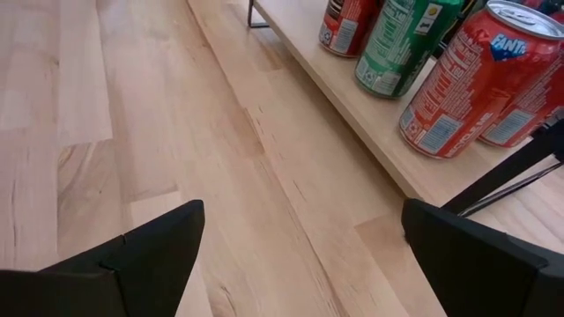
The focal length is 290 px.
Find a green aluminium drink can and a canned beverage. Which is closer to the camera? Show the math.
Green aluminium drink can: at (414, 22), depth: about 24.9 cm
Canned beverage: at (500, 54), depth: about 19.0 cm
Comparison: 19.0 < 24.9
Closer to the camera: canned beverage
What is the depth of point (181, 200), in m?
0.248
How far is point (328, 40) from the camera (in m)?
0.352
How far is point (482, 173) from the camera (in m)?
0.268
